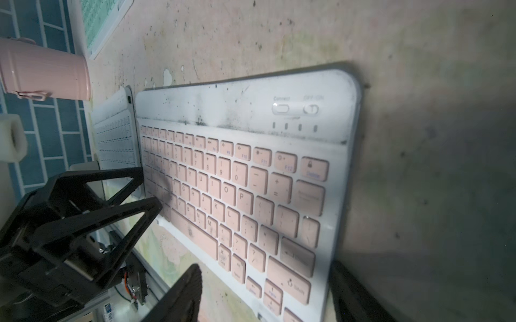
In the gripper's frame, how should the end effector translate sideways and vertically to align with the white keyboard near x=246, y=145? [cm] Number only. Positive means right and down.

(-1.0, -4.8)

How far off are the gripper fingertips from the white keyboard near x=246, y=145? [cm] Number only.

6.7

